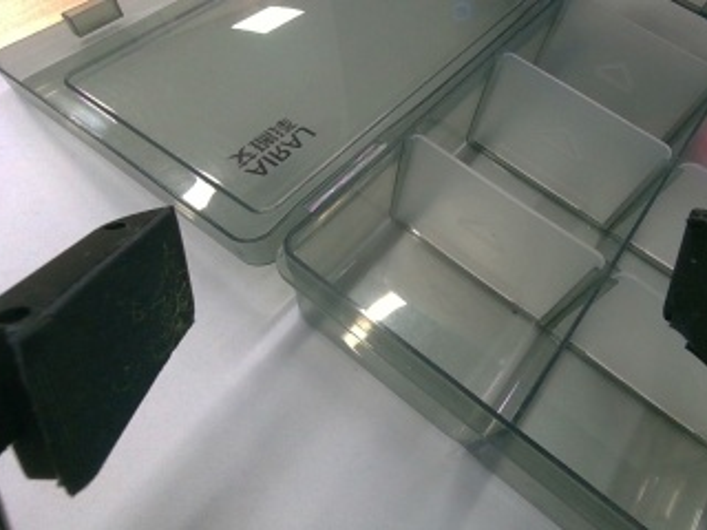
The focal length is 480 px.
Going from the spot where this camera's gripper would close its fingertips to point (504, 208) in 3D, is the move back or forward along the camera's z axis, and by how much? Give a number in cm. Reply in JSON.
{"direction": "forward", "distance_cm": 1.8}

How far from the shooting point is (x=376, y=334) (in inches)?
4.17

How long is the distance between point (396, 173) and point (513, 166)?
59 millimetres

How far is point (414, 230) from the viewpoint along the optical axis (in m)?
0.162

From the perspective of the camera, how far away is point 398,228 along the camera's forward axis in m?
0.164

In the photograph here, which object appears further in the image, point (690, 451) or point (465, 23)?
point (465, 23)

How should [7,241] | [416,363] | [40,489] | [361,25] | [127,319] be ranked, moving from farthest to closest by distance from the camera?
[361,25] > [7,241] > [40,489] > [416,363] > [127,319]

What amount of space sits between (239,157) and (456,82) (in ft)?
0.263

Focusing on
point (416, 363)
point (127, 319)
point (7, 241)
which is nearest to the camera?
point (127, 319)

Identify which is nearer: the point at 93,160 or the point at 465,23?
the point at 93,160

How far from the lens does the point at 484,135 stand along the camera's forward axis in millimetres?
177

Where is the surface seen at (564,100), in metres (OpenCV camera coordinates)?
(0.067, -0.052, 0.145)

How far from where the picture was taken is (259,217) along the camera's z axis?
0.163 metres

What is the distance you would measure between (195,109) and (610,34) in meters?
0.156

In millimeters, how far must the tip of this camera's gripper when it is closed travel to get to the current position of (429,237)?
53

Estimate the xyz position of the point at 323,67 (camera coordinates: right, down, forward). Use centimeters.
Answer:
(-1.2, -8.2, 20.2)

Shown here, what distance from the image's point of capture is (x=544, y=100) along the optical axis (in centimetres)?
15.0

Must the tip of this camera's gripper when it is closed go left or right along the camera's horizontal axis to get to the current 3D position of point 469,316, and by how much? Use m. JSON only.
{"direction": "right", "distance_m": 0.022}

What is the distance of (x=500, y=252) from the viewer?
138mm

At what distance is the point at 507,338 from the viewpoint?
14.7 cm

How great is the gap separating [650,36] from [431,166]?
0.099 m

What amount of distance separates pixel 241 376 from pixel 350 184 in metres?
0.062

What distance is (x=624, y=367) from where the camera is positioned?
0.135 meters

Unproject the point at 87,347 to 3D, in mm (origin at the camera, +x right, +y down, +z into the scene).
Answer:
(-34, 11, 66)

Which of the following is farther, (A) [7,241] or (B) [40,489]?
(A) [7,241]

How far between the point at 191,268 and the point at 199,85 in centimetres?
8.1

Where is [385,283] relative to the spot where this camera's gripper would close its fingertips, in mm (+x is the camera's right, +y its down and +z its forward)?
(-4, 11, 48)
